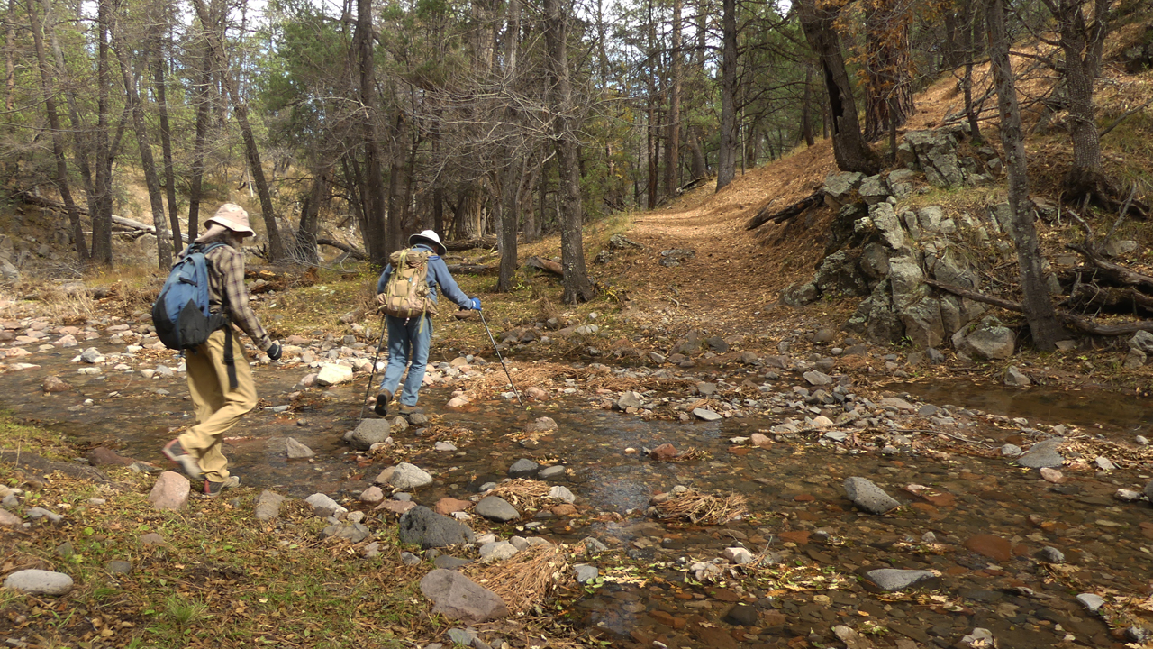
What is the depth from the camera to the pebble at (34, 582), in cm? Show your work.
Opposite edges: (6, 578), (72, 585)
Real size across the view ≈ 27.7 cm
Apparent size = √((72 - 6)² + (585 - 578)²) = 66 px
Focal length ≈ 610 px
Distance from the camera = focal length × real size / apparent size = 610 × 27.7 / 66 = 256.0 cm
